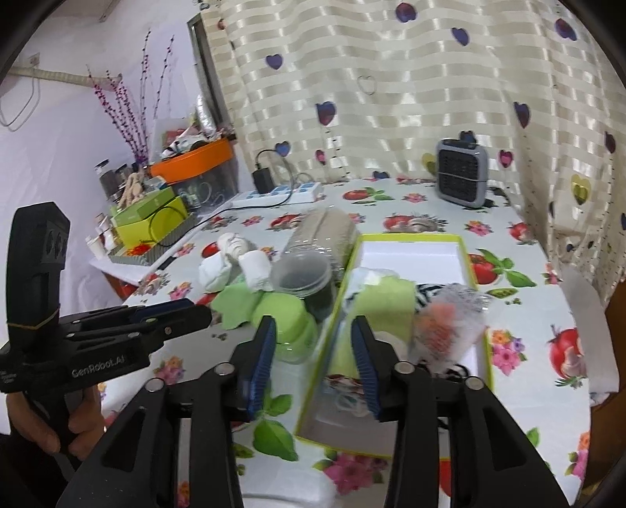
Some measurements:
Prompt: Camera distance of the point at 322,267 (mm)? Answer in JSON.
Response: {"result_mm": 262}

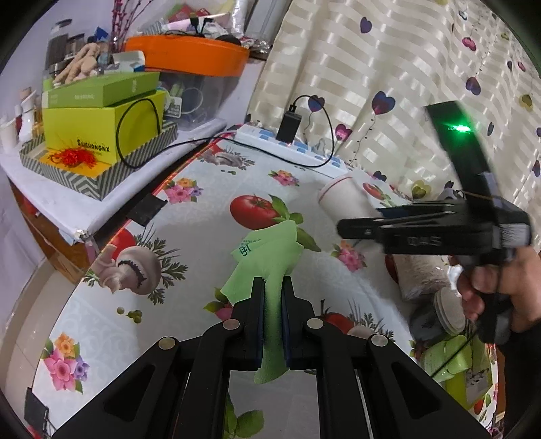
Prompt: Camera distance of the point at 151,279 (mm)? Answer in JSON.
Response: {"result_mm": 166}

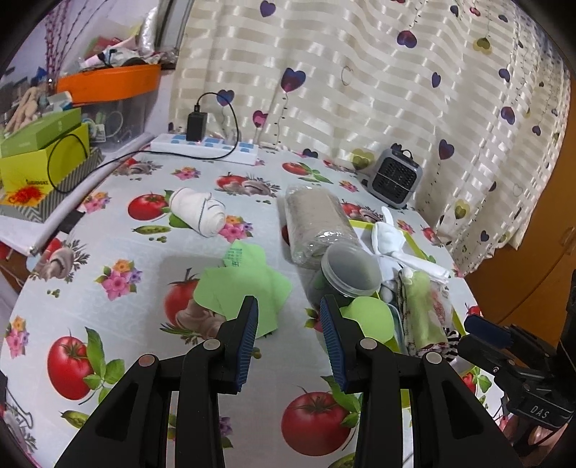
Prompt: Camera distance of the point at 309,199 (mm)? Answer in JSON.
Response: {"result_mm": 297}

